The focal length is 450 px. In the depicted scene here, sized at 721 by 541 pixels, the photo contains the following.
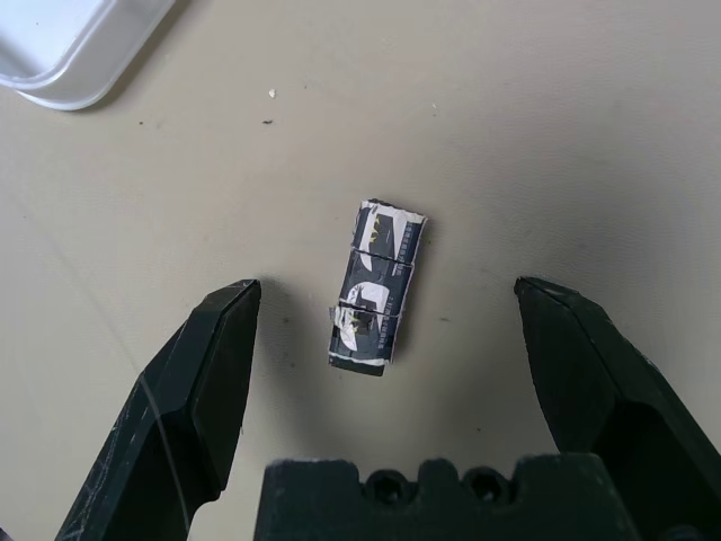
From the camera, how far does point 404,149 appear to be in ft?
0.385

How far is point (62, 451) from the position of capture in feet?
0.426

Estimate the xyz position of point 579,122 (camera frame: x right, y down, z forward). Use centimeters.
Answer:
(5.8, -3.8, 11.4)

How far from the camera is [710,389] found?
0.117 meters

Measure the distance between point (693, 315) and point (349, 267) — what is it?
9.2 centimetres

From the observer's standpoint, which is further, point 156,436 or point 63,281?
point 63,281

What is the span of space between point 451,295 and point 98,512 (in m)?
0.090

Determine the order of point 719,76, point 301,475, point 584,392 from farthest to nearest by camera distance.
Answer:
point 719,76
point 584,392
point 301,475

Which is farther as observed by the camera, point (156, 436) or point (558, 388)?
point (558, 388)

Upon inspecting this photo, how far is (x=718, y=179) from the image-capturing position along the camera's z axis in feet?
0.370

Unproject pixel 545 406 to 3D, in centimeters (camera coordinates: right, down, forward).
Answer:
(4.4, 3.2, 10.2)

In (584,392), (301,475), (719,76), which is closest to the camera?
(301,475)

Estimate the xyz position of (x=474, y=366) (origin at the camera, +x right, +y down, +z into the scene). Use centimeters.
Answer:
(3.3, 2.7, 12.1)

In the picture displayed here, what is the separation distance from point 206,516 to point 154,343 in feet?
0.176

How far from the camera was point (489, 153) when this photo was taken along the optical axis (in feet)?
0.380

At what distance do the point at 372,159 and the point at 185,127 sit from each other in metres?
0.052

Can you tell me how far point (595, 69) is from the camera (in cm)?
11.2

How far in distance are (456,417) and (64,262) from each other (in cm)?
11.9

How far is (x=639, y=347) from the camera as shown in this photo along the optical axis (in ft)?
0.388

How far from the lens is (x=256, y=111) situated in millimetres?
119

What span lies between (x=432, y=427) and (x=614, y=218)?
0.075 m

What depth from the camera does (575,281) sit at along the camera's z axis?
0.388ft

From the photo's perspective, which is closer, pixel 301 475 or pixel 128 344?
pixel 301 475
